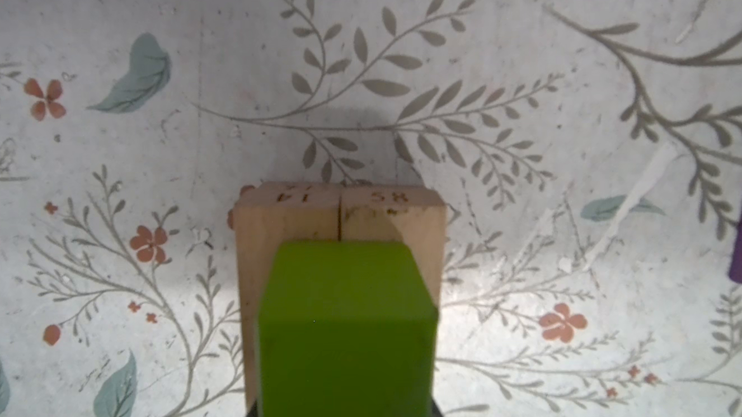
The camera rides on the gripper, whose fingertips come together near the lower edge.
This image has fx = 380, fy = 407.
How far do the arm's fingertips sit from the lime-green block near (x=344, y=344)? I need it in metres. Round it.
Distance is 0.04m.
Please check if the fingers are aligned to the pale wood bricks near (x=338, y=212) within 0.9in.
nope
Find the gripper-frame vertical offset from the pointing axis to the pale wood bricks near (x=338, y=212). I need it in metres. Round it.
The gripper should go 0.04m up.
